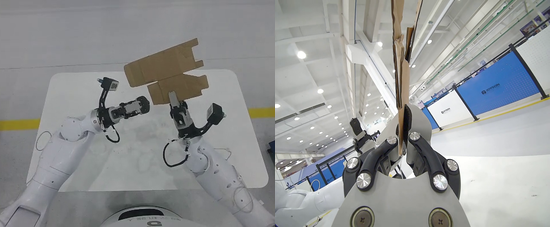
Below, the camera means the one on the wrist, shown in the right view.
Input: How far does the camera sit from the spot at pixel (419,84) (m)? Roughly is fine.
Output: 5.8 metres, roughly.
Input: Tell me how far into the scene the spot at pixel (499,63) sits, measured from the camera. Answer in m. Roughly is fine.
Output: The spot at pixel (499,63) sits about 2.1 metres away.
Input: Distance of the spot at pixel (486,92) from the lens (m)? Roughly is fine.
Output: The camera is 2.5 metres from the spot at pixel (486,92).
